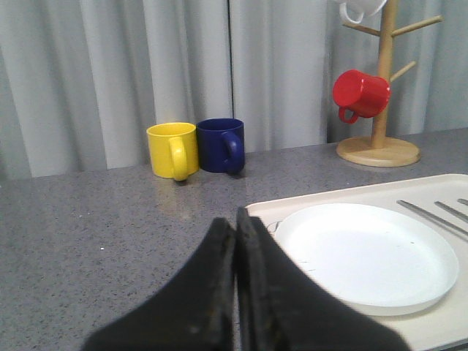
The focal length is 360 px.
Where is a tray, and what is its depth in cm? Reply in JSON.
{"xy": [439, 327], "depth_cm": 30.9}
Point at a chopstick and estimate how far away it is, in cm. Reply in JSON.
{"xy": [425, 213], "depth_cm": 48.1}
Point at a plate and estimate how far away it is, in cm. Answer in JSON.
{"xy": [379, 259], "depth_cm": 39.6}
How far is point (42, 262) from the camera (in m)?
0.427
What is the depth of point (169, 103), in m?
0.683
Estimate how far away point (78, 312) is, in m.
0.347
